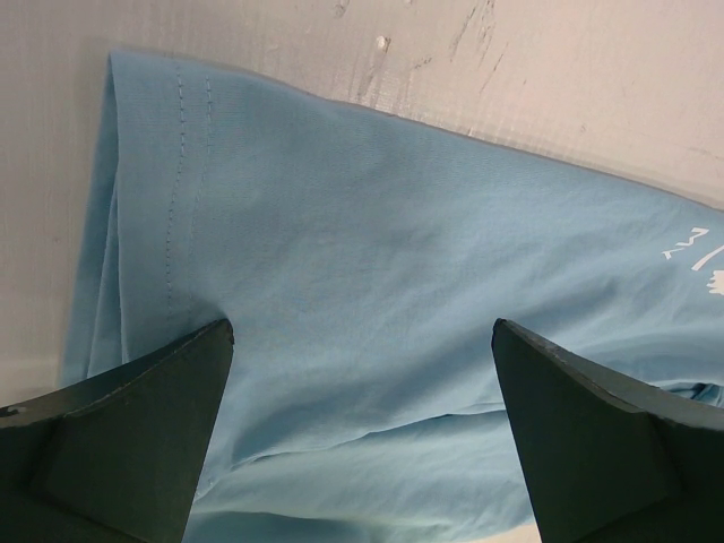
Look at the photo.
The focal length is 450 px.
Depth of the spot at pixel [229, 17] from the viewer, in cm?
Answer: 10.6 centimetres.
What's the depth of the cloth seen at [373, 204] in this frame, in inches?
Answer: 5.7 inches.
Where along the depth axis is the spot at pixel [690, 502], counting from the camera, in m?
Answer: 0.061 metres.
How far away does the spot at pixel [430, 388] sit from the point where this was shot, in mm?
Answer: 188 millimetres.
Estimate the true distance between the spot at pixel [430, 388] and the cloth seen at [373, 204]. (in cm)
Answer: 8.7 centimetres.
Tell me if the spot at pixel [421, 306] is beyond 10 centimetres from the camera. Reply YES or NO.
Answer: YES.
